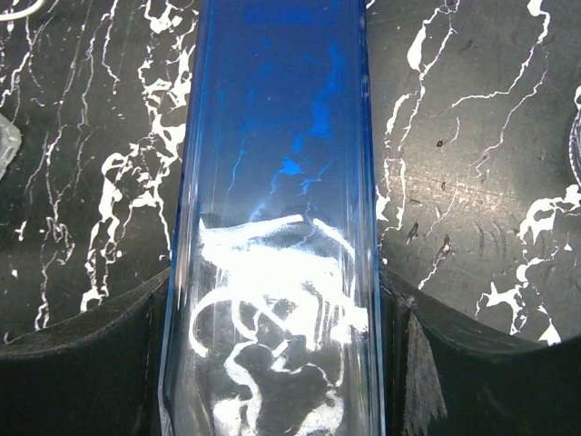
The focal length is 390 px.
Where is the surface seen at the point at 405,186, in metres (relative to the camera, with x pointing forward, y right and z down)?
(0.244, 0.072, -0.020)

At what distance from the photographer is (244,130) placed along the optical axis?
0.121m

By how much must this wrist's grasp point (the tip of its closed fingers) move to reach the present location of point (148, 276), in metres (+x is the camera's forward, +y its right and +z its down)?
(0.140, -0.100, 0.023)

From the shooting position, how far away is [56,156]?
0.310m

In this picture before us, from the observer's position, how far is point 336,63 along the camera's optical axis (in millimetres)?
128

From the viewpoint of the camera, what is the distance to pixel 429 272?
24.0 centimetres

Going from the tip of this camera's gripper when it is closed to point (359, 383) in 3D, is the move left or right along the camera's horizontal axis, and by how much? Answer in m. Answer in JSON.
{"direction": "right", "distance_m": 0.022}

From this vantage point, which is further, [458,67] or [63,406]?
[458,67]

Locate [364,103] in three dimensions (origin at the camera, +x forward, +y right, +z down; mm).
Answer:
(125, 24, -36)

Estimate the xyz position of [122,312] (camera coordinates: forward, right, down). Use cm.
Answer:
(9.2, -3.9, 2.2)

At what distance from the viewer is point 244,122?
12.2 cm

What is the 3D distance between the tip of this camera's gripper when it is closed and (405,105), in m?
0.151

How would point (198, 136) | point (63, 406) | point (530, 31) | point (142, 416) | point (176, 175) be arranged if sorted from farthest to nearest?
point (176, 175) > point (530, 31) > point (198, 136) > point (142, 416) > point (63, 406)

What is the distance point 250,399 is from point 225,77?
96 mm

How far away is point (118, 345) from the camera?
82 millimetres

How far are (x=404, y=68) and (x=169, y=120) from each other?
0.165m

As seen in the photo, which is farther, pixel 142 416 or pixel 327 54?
pixel 327 54

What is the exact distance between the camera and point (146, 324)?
0.322ft

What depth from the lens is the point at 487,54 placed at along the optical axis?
23.3cm

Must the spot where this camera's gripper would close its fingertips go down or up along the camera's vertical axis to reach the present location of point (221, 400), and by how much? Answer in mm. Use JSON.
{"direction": "down", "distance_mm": 28}

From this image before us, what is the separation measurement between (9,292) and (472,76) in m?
0.377

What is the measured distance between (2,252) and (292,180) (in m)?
0.314

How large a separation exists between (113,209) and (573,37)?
320mm

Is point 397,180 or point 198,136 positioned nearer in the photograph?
point 198,136

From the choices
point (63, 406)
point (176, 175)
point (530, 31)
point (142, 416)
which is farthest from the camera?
point (176, 175)

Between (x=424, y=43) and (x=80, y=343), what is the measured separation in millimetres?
247

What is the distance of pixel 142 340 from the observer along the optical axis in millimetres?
96
